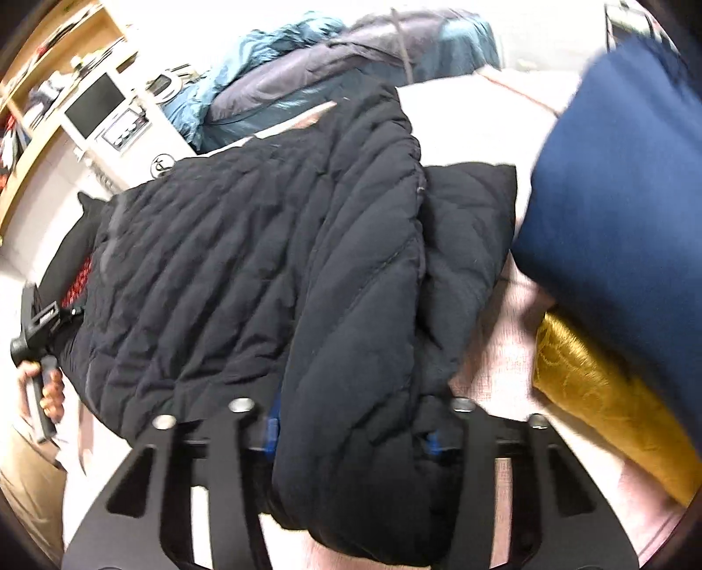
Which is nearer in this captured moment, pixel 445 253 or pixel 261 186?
pixel 445 253

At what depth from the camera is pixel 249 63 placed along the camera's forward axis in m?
1.05

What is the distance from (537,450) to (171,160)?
1.42m

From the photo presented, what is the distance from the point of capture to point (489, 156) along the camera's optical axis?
0.19 meters

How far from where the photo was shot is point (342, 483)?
0.06 meters

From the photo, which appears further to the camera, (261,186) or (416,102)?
(416,102)

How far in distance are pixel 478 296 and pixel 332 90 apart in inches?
31.42

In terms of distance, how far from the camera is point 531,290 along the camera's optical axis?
0.13 m

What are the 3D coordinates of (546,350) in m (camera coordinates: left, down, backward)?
(-0.088, 0.030, -0.092)

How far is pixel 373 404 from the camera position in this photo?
0.07 m

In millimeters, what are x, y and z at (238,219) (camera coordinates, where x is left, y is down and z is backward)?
(62, -37, -140)

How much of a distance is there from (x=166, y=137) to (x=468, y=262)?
136.2 centimetres

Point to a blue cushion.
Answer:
(614, 197)

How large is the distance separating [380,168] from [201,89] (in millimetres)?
1488

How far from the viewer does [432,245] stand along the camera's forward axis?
0.343ft

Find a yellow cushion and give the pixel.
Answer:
(606, 395)

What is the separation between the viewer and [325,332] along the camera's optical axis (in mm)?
83

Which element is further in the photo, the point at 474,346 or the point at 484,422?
the point at 474,346

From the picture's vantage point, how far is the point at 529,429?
0.06 metres

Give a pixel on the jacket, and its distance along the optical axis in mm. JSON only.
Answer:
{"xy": [263, 263], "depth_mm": 132}
